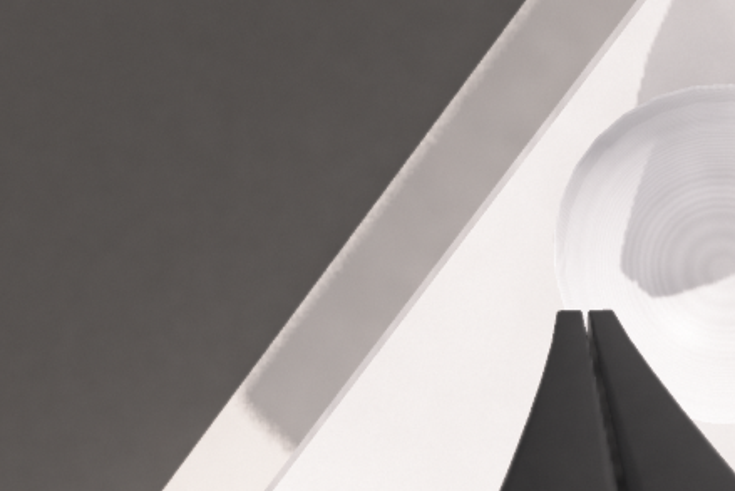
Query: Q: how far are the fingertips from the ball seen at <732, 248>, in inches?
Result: about 1.0 inches
